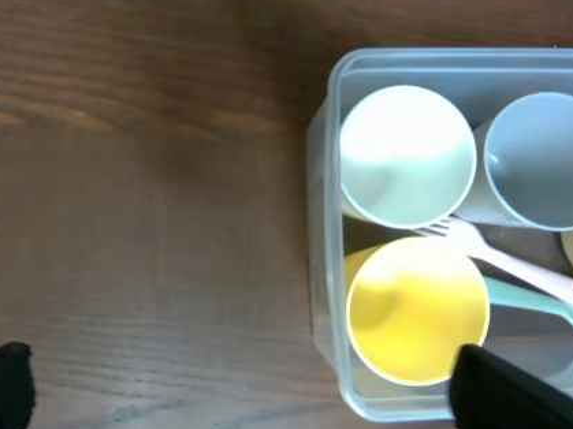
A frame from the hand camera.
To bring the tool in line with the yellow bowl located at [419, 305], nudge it right.
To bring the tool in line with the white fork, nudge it right.
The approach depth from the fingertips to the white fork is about 19 cm.
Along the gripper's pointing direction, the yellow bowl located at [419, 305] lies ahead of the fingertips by 14 cm.
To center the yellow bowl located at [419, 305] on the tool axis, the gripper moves 10 cm to the right and 9 cm down.
